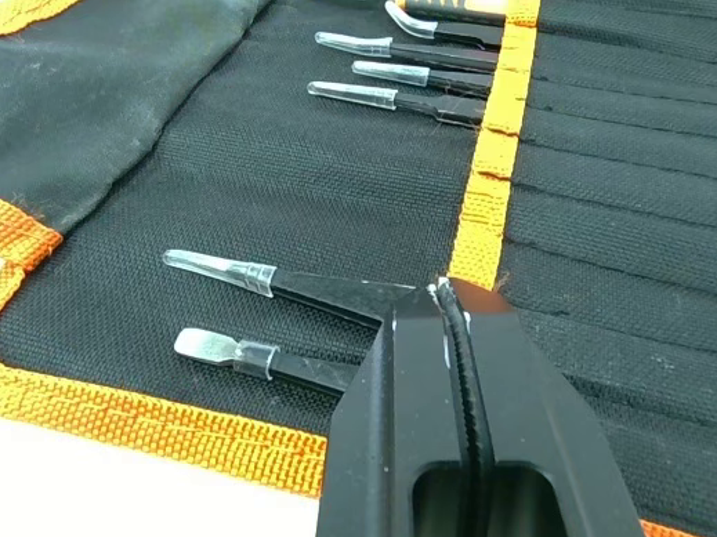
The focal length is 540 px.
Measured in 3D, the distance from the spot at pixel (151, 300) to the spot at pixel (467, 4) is 137 mm.
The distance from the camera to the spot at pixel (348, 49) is 167 mm.
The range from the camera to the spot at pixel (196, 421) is 97 mm.
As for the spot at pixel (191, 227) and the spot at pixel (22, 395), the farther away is the spot at pixel (191, 227).
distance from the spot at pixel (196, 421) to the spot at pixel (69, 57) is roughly 111 mm
